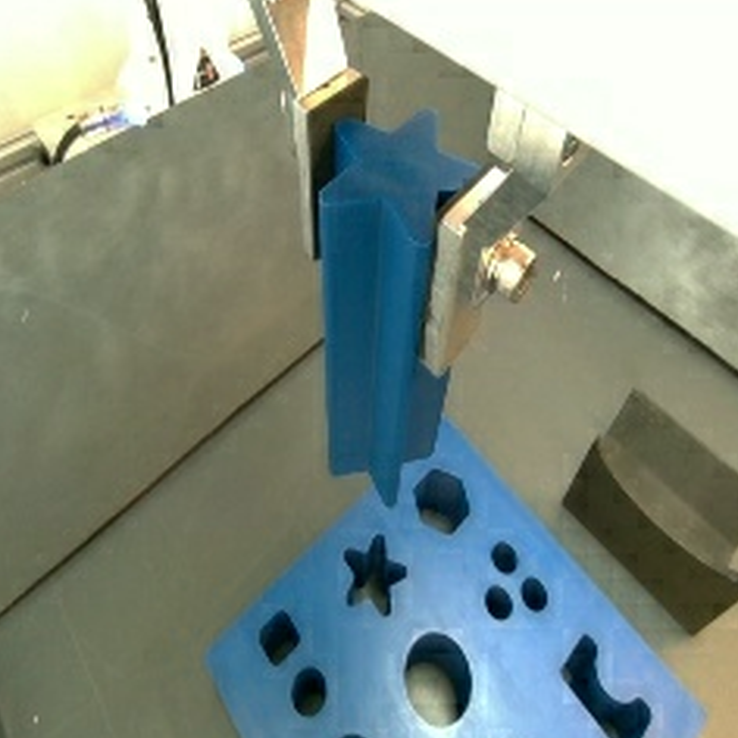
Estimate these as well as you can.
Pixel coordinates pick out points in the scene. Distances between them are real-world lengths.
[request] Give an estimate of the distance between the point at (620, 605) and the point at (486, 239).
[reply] Looks like 374mm.
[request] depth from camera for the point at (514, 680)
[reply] Its depth is about 316mm.
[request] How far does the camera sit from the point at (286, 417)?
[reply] About 471mm from the camera.
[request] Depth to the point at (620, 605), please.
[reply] Maybe 395mm.
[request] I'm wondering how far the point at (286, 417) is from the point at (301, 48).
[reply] Somewhere around 364mm.
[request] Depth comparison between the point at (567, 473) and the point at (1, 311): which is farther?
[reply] The point at (567, 473), by depth.
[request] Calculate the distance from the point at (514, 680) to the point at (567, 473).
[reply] ~182mm
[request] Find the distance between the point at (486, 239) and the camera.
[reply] Estimated at 110mm.
